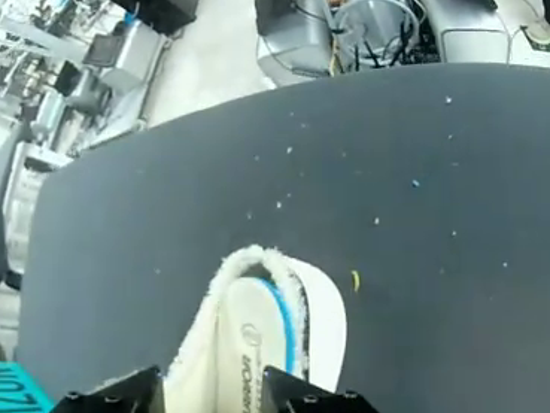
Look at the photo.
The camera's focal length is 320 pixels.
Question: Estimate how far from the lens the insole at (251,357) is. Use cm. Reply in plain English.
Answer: Looks like 14.4 cm.

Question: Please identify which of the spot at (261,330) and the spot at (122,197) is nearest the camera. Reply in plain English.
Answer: That would be the spot at (261,330).

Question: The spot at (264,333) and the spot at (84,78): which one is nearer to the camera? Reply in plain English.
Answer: It's the spot at (264,333).

